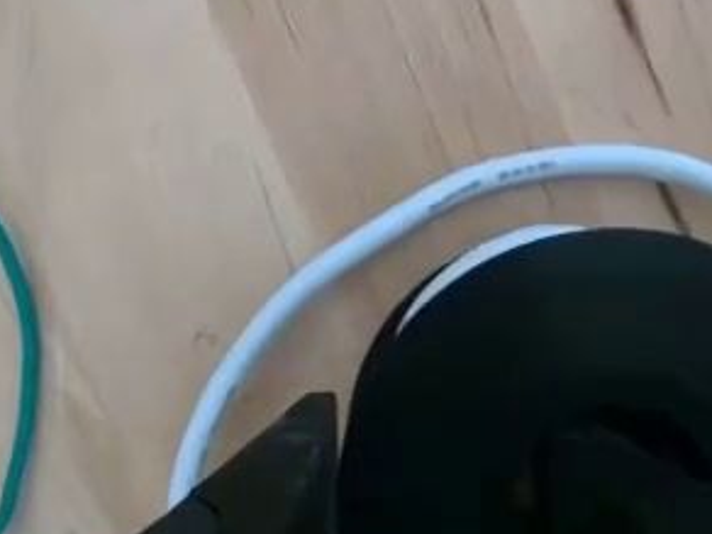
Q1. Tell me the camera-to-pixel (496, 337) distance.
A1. Its depth is about 96 millimetres.

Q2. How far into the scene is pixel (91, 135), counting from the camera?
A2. Somewhere near 128 millimetres.

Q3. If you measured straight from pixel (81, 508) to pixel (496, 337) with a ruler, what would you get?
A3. Roughly 80 millimetres.

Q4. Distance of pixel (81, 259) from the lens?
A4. I'd say 129 millimetres.

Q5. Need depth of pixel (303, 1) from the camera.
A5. About 125 millimetres from the camera.

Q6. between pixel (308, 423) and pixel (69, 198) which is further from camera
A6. pixel (69, 198)

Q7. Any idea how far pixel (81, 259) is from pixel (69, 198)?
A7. Estimated: 10 millimetres.

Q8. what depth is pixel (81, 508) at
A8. It's roughly 133 millimetres from the lens.

